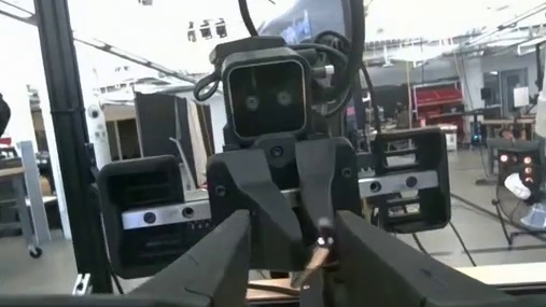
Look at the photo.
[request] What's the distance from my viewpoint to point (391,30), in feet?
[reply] It's 15.2 ft away.
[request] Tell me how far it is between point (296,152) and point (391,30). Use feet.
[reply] roughly 16.3 ft
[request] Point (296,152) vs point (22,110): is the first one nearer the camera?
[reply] Yes.
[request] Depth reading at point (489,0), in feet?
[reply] That's 15.0 ft.
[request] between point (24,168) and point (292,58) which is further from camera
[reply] Point (24,168) is the farther one.
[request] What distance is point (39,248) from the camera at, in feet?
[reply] Point (39,248) sits about 11.9 ft away.
